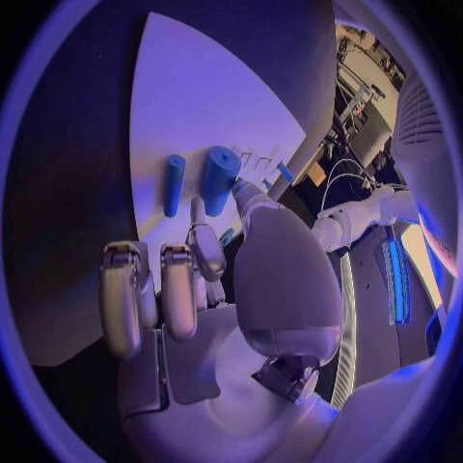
Question: Estimate the camera's range to the thinner blue peg. (in inches) Number only.
Answer: 3.8

Question: Please tell me how long the thinner blue peg is. (in inches) Number only.
Answer: 1.9

